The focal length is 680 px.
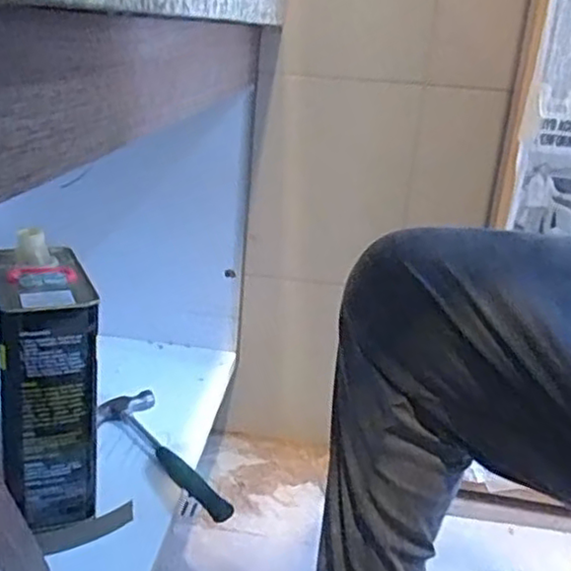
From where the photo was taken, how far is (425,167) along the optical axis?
0.994 meters

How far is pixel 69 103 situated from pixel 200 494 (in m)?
0.531

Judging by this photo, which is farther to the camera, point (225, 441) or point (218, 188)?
point (225, 441)

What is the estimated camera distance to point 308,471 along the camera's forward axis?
1.080 m

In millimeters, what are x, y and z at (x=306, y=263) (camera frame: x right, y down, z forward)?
(31, -34, 1053)

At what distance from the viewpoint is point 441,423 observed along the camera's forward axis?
579 millimetres

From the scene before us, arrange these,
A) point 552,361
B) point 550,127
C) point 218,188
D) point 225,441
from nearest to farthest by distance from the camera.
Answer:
1. point 552,361
2. point 550,127
3. point 218,188
4. point 225,441

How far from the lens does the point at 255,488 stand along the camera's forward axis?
103.8 centimetres

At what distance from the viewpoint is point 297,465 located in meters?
1.090

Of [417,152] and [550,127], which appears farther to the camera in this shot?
[417,152]

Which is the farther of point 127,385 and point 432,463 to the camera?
point 127,385

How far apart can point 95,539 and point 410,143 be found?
66.7cm

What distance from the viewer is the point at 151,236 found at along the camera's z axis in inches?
39.99

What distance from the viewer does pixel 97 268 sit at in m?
1.000

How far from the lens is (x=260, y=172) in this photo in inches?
40.30

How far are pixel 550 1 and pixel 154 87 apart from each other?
533 mm

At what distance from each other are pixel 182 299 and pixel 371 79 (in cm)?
43.1

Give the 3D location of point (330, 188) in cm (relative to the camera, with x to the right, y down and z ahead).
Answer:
(6.7, -14.6, 102.4)

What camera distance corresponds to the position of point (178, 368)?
102.7 centimetres

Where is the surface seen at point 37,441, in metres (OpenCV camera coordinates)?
(-0.231, 0.145, 0.618)

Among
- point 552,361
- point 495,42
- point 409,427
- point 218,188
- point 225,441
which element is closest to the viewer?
point 552,361

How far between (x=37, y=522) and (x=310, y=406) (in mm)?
608

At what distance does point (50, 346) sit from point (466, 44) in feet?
2.209
